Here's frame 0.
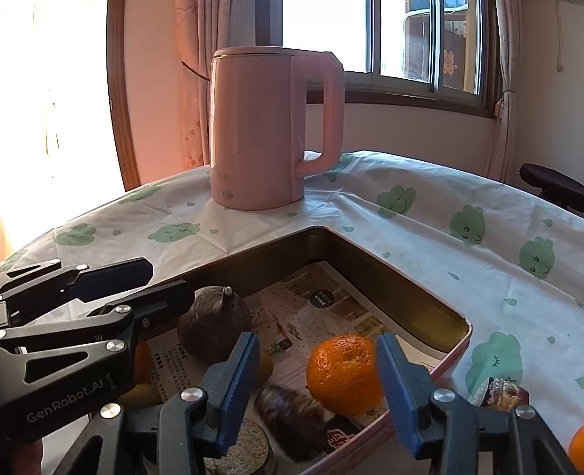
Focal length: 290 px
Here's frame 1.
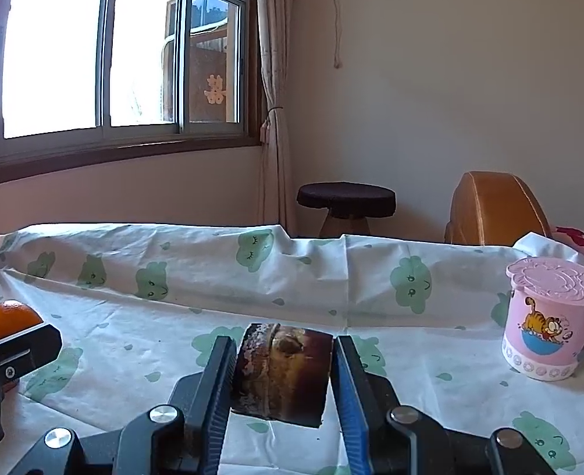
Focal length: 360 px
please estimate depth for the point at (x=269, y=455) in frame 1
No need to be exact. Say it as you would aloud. one hundred eighty-three millimetres
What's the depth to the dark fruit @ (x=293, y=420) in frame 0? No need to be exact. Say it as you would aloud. one hundred twenty-four millimetres
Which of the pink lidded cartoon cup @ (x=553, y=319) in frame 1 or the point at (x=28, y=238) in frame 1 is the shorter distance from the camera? the pink lidded cartoon cup @ (x=553, y=319) in frame 1
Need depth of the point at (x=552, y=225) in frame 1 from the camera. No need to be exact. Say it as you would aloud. one thousand nine hundred thirty-six millimetres
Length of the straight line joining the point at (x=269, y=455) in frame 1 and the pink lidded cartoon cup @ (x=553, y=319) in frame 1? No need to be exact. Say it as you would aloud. two hundred thirty-two millimetres
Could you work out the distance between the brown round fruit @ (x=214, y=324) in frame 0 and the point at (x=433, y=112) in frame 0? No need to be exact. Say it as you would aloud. one thousand seven hundred seven millimetres
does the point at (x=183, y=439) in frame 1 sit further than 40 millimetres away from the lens yes
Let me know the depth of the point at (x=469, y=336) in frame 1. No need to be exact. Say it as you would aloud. three hundred nine millimetres
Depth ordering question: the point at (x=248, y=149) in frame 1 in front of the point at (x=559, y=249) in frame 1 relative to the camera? no
